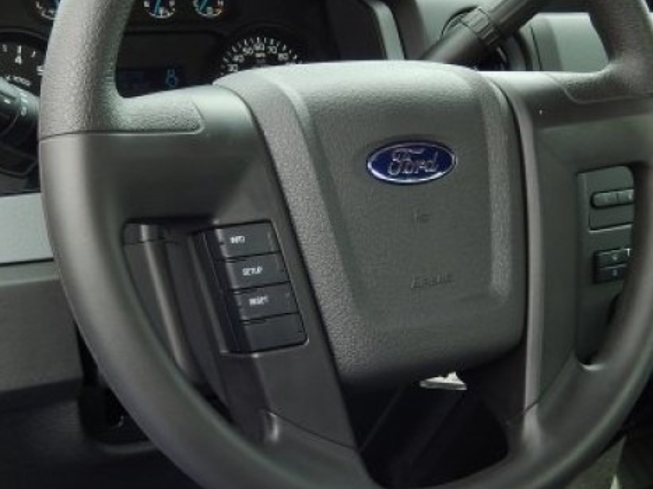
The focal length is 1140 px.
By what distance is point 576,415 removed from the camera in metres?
1.00

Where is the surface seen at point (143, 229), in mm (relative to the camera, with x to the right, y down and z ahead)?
(-142, -11, 885)

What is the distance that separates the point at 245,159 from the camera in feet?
2.99

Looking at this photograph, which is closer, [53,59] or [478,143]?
[53,59]

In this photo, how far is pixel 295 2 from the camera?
1.39 meters

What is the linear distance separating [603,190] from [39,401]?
25.7 inches

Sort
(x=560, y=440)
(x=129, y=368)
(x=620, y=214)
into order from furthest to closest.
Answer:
(x=620, y=214) → (x=560, y=440) → (x=129, y=368)

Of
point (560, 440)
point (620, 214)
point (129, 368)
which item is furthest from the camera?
point (620, 214)

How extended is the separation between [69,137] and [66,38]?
73 mm

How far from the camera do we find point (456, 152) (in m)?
1.02

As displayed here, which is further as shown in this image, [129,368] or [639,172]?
[639,172]

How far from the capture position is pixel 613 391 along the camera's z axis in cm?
102

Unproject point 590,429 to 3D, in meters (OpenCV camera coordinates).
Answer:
(0.23, 0.16, 1.00)

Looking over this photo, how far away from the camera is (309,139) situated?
3.08 feet

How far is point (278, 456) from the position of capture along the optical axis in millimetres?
878

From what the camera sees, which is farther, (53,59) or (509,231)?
(509,231)

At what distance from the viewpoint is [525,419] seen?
1.01 m

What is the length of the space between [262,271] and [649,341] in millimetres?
377

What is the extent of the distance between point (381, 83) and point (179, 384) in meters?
0.34

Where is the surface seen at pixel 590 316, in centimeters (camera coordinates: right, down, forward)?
(29, 8, 126)

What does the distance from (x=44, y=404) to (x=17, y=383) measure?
51mm

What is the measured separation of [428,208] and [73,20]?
1.14 feet

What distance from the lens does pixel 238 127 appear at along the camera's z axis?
914mm
